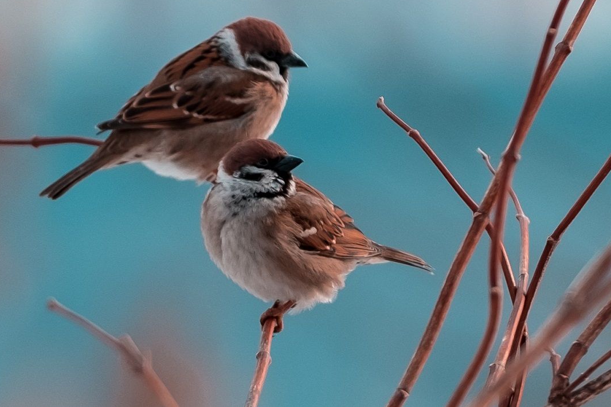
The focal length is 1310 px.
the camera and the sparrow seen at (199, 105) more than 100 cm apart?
No

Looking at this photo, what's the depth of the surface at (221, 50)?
Approx. 56.9 cm

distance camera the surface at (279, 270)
Approx. 53.3 cm

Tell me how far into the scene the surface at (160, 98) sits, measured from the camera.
Approx. 56.4 cm

